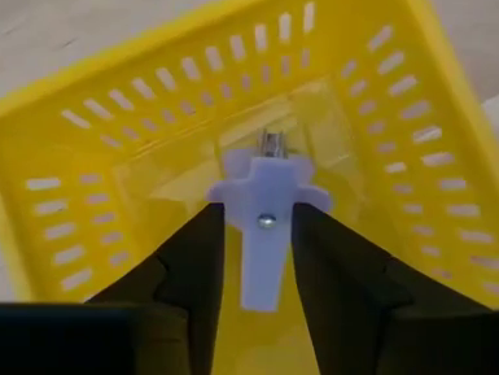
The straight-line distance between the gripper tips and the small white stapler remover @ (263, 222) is 0.9 cm.
